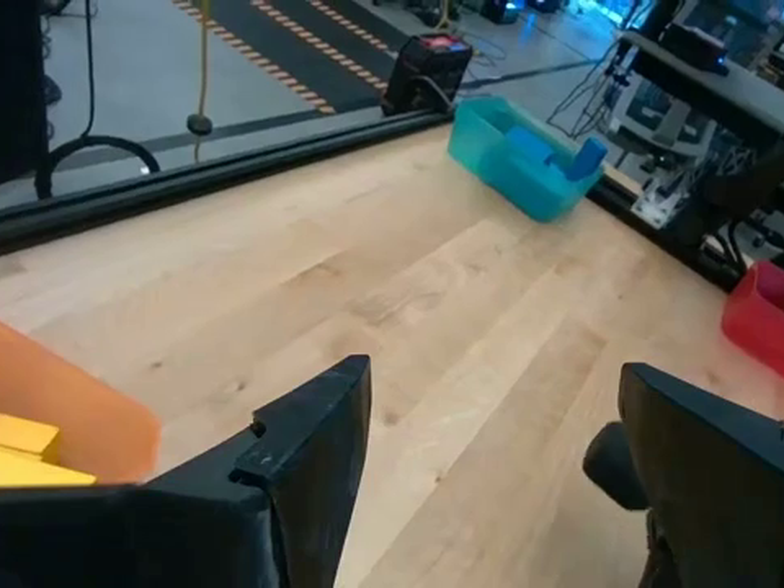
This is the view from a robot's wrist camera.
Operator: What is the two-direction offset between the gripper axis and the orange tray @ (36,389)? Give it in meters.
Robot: 0.214 left, then 0.073 down
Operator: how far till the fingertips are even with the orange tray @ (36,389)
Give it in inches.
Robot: 5.0
